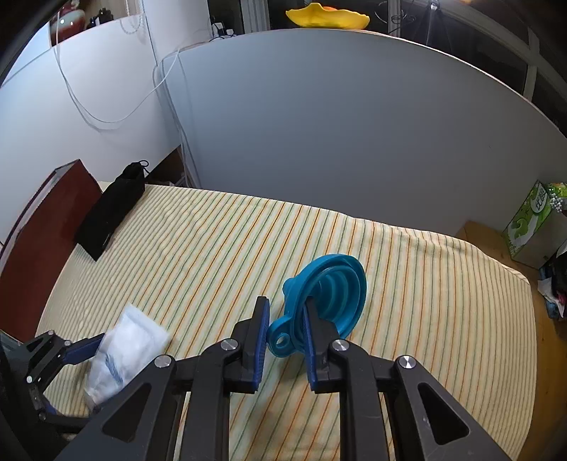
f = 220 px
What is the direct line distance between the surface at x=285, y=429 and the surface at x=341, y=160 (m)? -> About 0.575 m.
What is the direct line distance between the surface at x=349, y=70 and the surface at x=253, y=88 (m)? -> About 0.240 m.
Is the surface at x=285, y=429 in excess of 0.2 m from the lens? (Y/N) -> N.
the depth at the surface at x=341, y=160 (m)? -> About 0.538 m.
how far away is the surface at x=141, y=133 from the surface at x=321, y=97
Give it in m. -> About 0.500 m.
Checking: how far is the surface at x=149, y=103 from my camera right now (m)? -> About 0.441 m.
